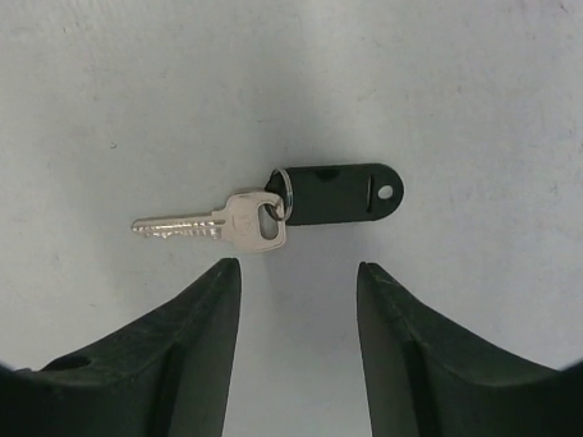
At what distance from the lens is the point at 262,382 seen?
21.5 centimetres

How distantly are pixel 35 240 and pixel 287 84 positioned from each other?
0.10m

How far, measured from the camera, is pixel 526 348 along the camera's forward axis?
21.9 centimetres

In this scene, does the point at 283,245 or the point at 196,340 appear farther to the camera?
the point at 283,245

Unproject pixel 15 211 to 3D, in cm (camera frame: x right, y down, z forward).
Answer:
(-9.2, -0.2, 17.0)

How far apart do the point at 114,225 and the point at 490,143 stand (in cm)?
13.3

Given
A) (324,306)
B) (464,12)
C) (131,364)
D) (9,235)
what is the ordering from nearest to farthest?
(131,364), (464,12), (9,235), (324,306)

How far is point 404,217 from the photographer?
18.3 centimetres

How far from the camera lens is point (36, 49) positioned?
148mm

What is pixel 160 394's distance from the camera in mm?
70

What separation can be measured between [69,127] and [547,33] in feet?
0.51

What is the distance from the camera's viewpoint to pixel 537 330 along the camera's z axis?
0.21 metres

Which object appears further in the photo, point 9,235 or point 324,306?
point 324,306

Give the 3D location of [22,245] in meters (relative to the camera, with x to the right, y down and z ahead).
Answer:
(-0.093, 0.009, 0.176)

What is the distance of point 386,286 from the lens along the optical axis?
116 mm

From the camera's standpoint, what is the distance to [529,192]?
0.18 meters

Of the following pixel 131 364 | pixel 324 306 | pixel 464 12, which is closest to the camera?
pixel 131 364

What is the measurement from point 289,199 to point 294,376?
86mm

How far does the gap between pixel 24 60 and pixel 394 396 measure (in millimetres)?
138

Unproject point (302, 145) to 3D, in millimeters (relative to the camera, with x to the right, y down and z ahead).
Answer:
(4, -24, 167)

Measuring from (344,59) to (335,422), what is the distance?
0.526 feet

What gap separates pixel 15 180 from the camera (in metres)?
0.17

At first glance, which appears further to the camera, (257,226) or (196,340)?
(257,226)
